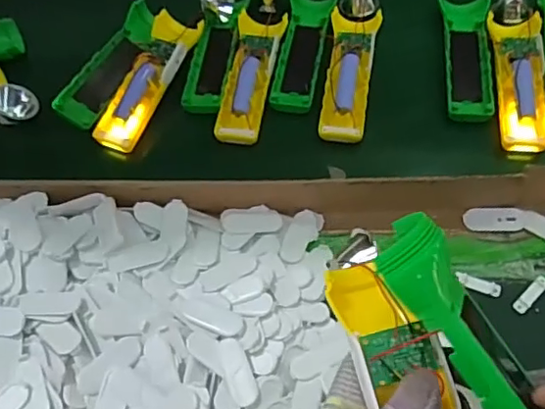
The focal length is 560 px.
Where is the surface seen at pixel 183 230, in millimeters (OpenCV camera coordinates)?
(-73, 22, 459)

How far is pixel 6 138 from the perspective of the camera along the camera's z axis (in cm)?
64.7

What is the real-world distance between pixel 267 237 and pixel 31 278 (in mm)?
185

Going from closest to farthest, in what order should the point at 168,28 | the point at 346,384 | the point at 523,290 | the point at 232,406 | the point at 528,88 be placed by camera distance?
the point at 346,384, the point at 232,406, the point at 523,290, the point at 528,88, the point at 168,28

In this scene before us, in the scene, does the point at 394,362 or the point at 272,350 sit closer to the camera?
the point at 394,362

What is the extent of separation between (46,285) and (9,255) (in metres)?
0.041

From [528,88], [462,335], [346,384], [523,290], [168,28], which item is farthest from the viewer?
[168,28]

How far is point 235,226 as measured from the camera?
466mm

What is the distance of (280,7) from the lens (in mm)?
630

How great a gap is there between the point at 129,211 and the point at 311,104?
0.210 m

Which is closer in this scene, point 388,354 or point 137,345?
point 388,354

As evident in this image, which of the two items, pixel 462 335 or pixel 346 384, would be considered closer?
pixel 462 335

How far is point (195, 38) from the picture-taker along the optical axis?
0.589 metres

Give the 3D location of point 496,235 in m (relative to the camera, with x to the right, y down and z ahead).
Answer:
(0.188, 0.026, 0.463)

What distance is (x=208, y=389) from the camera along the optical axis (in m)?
0.389

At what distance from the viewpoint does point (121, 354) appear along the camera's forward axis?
0.397 meters

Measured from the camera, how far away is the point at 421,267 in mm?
254

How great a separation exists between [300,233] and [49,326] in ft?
0.674

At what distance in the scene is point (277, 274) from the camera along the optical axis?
0.445m

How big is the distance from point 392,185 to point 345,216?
4.8cm

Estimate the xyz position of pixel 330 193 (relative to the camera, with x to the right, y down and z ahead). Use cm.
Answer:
(4.9, -0.9, 46.7)

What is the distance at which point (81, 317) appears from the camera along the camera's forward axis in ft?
1.339

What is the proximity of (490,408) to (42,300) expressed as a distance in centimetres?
31.8
